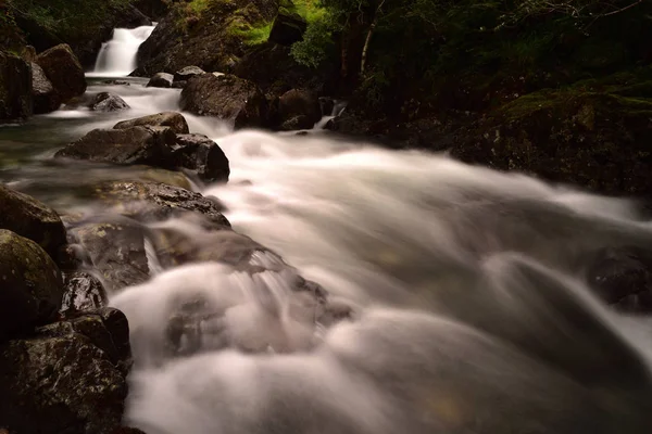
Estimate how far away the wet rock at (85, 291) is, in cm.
293.0
